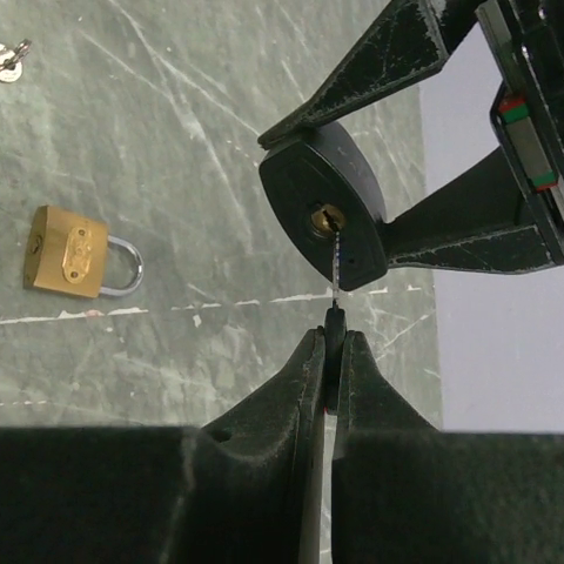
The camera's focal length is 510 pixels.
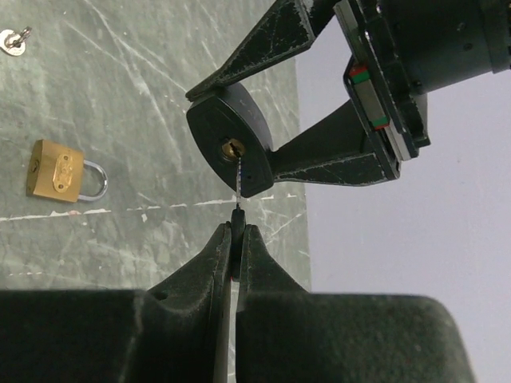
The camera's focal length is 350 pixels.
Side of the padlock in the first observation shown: left.
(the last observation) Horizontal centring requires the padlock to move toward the right.
